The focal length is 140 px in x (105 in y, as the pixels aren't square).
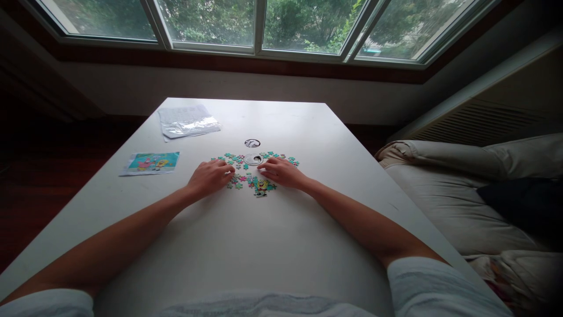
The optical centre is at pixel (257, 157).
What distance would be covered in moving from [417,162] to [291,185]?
131.4 centimetres

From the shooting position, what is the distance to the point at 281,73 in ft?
4.234

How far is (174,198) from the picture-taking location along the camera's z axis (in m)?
0.286

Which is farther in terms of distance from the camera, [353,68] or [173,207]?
[353,68]

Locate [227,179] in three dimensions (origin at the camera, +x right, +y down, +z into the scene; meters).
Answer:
(-0.080, 0.078, 0.365)

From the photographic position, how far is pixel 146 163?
17.38 inches

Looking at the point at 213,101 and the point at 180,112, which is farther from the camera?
the point at 213,101

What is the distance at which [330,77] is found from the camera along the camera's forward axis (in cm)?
137.0

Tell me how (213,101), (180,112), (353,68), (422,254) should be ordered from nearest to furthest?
1. (422,254)
2. (180,112)
3. (213,101)
4. (353,68)

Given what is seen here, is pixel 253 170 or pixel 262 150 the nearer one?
pixel 253 170

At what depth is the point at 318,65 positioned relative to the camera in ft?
3.895

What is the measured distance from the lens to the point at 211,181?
32.5cm

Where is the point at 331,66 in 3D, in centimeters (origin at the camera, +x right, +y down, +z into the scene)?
(65.8, -106.4, 120.4)

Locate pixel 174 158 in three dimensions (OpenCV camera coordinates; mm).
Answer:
(-276, 4, 461)

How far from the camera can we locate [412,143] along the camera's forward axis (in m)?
1.025

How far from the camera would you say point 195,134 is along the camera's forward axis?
549 mm

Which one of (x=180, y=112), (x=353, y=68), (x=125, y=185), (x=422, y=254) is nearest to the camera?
(x=422, y=254)

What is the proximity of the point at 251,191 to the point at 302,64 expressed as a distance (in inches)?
58.95

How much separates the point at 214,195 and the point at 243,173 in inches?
4.59

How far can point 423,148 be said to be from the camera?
0.991m

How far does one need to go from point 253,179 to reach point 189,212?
0.196 meters

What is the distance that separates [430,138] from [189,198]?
2.533 metres

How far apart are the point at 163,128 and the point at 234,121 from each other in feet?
0.974
